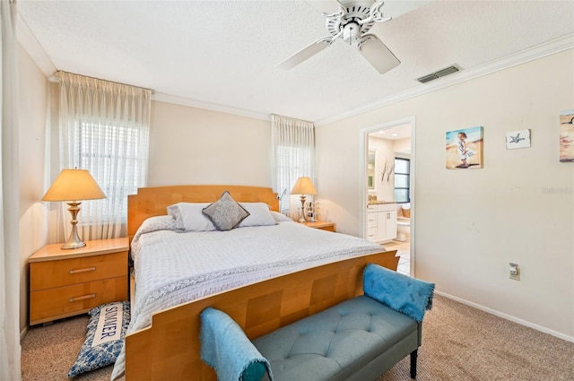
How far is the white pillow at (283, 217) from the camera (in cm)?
337.7
